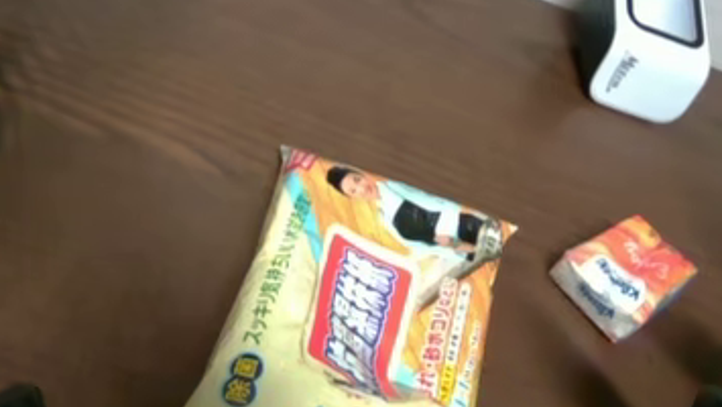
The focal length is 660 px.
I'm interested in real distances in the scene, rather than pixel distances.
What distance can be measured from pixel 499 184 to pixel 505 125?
0.063m

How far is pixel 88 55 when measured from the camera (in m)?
0.367

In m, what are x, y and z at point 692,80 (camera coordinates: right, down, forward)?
(0.252, -0.094, 0.499)

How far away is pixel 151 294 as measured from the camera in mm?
289

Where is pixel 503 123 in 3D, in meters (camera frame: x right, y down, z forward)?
(0.101, -0.057, 0.466)

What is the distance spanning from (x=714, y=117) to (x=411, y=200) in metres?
0.399

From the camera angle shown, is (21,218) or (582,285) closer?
(21,218)

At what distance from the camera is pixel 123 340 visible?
0.891 ft

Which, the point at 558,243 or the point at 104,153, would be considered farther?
the point at 558,243

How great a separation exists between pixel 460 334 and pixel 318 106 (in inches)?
7.01

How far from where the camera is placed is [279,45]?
1.422 ft

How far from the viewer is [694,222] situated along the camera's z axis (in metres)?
0.472

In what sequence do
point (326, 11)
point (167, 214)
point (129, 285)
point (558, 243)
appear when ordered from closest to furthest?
1. point (129, 285)
2. point (167, 214)
3. point (558, 243)
4. point (326, 11)

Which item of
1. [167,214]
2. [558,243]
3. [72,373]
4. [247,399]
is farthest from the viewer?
[558,243]

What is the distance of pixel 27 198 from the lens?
0.297 meters

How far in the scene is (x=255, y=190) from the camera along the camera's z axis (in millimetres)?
348

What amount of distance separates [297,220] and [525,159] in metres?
0.214

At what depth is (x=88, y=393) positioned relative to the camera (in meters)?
0.253

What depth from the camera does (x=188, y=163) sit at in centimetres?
34.3

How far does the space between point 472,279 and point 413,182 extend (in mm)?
94

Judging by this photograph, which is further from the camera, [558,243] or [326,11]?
[326,11]

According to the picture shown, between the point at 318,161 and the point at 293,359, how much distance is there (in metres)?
0.121

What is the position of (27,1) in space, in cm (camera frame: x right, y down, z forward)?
(-19.3, -11.7, 37.8)
